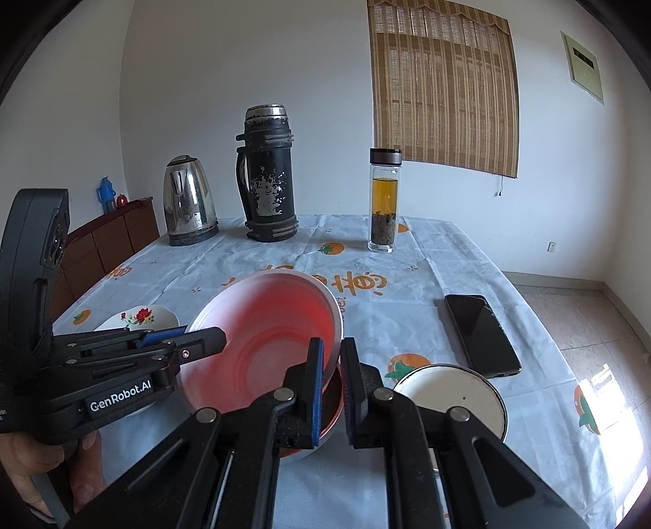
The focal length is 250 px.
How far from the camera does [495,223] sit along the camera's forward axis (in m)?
1.678

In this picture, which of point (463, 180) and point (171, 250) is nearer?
point (171, 250)

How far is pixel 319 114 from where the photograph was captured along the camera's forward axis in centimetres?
150.9

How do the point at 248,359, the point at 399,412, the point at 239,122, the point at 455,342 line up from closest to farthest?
the point at 399,412 < the point at 248,359 < the point at 455,342 < the point at 239,122

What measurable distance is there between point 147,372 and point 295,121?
1.906 metres

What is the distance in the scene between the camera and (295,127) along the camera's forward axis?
1.579 meters

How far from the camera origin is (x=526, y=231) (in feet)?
5.354

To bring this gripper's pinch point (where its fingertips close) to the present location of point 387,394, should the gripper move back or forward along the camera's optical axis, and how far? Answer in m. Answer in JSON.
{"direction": "back", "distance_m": 0.049}

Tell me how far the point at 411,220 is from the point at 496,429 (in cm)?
68.1

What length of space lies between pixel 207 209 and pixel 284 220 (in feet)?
0.831

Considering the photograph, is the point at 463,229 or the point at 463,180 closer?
the point at 463,180

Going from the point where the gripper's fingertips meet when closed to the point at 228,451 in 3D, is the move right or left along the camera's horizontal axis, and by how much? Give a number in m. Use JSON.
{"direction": "left", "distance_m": 0.034}

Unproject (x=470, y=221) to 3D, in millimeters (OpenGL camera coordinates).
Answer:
(1135, 466, -1721)

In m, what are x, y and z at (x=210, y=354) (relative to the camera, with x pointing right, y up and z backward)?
(-0.080, -0.050, -0.152)

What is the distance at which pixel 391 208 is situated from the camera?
0.492 meters

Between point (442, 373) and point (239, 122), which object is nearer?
point (442, 373)

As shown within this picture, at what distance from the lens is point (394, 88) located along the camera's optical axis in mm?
1366

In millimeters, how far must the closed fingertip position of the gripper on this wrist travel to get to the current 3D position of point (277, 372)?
64

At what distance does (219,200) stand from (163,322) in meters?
1.971

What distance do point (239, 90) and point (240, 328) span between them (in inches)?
81.40

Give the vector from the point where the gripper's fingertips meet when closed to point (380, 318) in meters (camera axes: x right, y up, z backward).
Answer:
(0.072, -0.016, -0.212)

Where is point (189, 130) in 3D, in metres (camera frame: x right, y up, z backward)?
(-1.199, 1.300, -1.638)

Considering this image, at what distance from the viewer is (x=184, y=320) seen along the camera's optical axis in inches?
13.33

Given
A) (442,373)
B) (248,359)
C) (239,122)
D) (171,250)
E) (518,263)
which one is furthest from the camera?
(518,263)

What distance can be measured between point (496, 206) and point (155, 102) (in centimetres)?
320.4

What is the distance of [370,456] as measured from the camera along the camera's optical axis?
17.6 centimetres

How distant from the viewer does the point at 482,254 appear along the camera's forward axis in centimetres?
52.3
